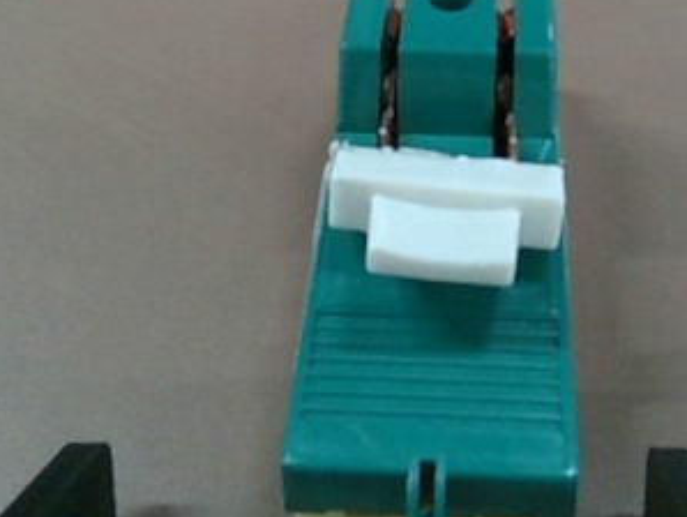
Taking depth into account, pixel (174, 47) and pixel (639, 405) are 15 cm apart.
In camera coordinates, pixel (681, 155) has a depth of 20 cm.
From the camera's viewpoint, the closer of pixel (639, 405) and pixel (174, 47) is pixel (639, 405).
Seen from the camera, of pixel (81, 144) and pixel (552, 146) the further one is pixel (81, 144).
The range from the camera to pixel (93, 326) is 19 cm.
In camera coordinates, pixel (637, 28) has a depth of 24 cm.
